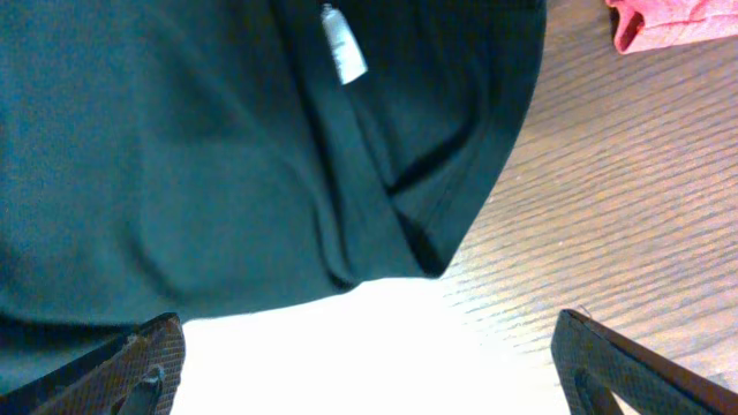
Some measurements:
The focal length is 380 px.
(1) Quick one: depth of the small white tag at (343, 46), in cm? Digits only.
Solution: 15.8
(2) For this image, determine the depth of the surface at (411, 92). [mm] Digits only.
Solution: 162
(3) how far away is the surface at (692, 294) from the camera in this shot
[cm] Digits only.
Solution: 18.2
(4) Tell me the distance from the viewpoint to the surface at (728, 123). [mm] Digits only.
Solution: 163
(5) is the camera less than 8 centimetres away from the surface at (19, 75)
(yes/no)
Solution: No
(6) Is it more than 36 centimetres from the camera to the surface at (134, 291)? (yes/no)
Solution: No
